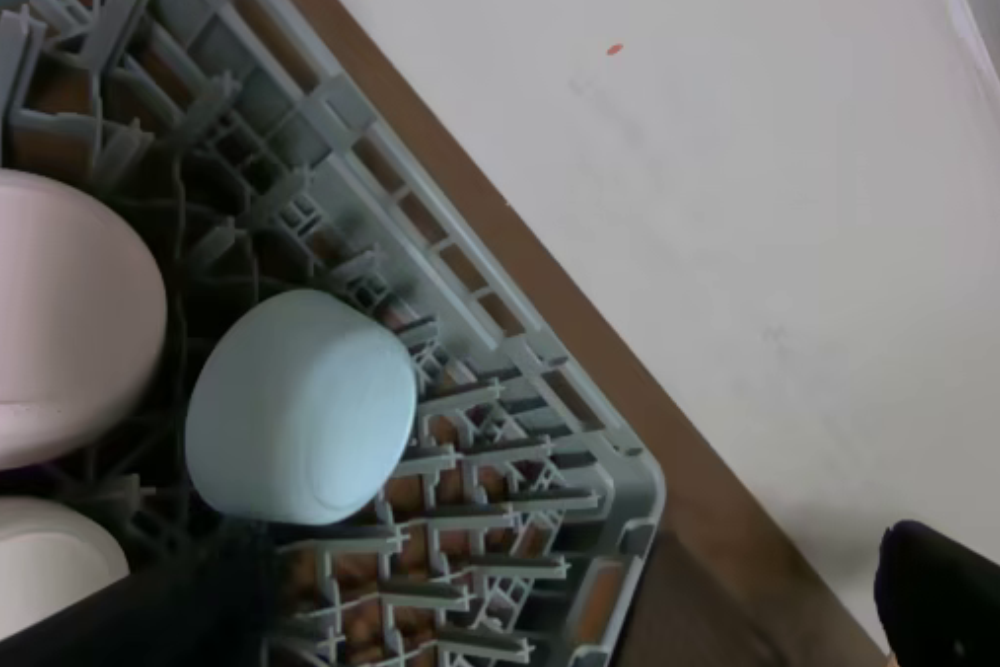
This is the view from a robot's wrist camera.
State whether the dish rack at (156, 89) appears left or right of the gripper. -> left
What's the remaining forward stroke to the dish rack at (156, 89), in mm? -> 309 mm
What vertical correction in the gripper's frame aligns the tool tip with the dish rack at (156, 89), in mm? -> 37 mm up
